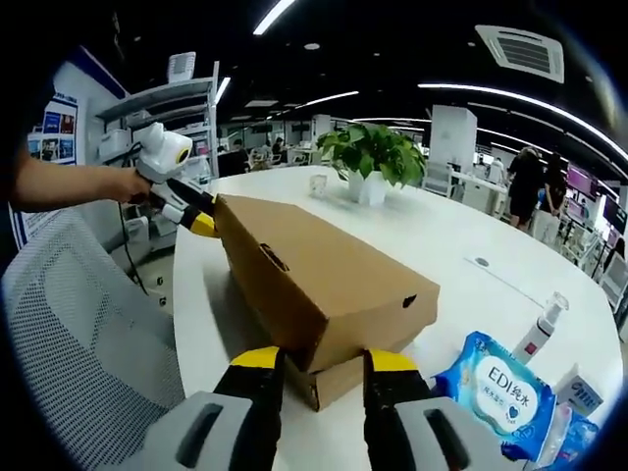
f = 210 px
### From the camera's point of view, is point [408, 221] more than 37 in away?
No.

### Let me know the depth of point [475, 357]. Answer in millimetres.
160 mm.

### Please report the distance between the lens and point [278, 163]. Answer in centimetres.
532 cm.

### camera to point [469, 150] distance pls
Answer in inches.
154 in.

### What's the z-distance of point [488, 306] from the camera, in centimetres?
27 cm.

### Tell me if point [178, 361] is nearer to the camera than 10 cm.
No.

